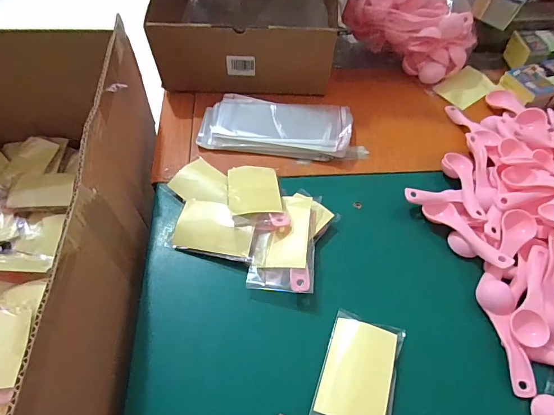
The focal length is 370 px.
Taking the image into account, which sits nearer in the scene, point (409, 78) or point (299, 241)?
point (299, 241)

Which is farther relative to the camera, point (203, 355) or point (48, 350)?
point (203, 355)

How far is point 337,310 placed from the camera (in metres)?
0.375

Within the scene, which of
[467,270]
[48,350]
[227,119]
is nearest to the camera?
[48,350]

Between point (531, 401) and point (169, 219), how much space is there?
41.1 cm

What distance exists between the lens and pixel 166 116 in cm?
54.9

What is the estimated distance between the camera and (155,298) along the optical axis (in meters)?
0.381

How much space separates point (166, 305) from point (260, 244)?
0.120 meters

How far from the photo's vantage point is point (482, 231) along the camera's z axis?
0.415m

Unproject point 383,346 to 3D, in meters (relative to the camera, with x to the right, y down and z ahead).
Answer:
(0.102, 0.134, 0.347)

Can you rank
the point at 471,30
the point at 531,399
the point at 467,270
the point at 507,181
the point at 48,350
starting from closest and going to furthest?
the point at 48,350 < the point at 531,399 < the point at 467,270 < the point at 507,181 < the point at 471,30

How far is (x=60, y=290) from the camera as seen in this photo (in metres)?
0.261

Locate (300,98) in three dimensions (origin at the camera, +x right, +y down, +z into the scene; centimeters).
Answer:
(3.5, -16.6, 57.2)

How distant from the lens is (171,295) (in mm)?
383

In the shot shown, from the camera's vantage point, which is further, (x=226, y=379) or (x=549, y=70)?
(x=549, y=70)

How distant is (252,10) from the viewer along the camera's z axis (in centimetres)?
68.8

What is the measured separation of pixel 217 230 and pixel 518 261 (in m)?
0.332

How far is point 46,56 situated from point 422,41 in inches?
20.64

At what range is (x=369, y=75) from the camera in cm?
62.0

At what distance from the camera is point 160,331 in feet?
1.182

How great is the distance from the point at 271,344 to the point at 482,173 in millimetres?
331

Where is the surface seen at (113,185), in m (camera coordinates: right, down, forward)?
(-0.177, -0.023, 0.393)

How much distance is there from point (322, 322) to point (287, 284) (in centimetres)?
5.2
